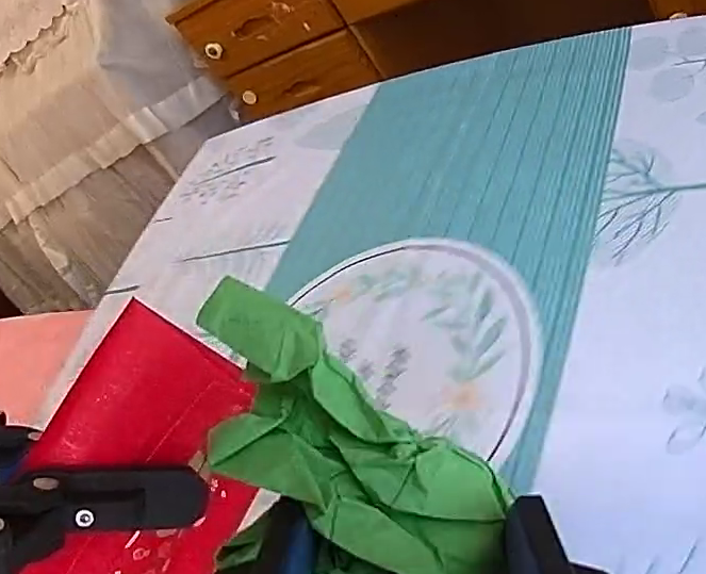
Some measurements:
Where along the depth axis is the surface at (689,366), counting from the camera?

Around 23.9 centimeters.

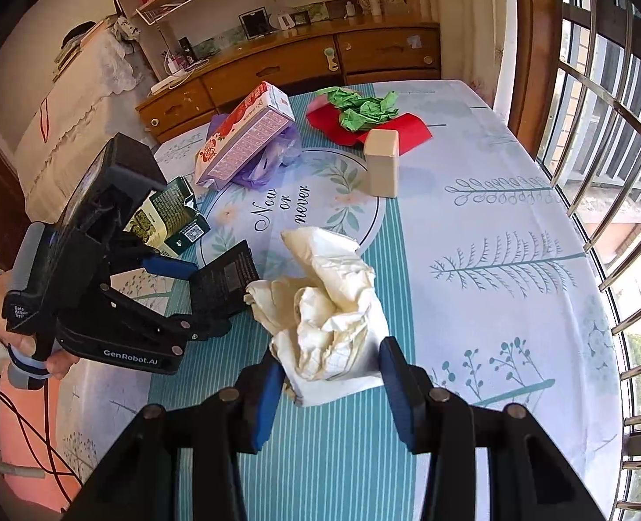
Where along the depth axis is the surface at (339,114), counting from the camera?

Around 29.3 centimeters.

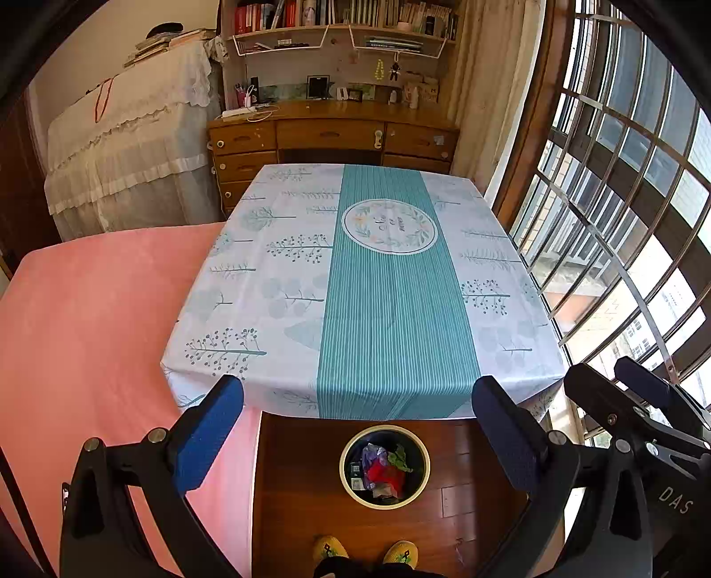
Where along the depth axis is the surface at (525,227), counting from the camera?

Around 98.5 centimeters.

